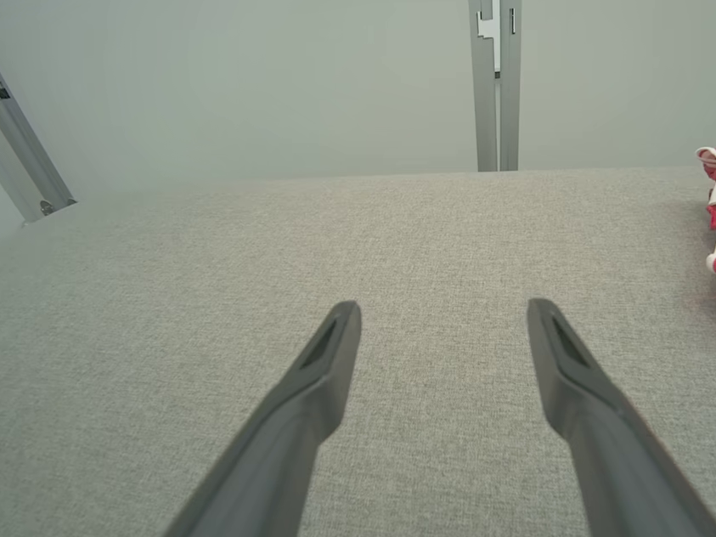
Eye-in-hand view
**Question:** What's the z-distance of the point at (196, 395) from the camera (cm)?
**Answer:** 25.3 cm

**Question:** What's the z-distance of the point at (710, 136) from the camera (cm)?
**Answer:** 60.1 cm

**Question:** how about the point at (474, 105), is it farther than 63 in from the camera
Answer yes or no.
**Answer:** no

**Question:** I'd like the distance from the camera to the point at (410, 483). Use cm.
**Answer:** 18.2 cm

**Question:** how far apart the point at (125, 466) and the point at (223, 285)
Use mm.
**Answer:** 141 mm

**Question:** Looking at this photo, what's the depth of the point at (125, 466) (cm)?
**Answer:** 23.0 cm

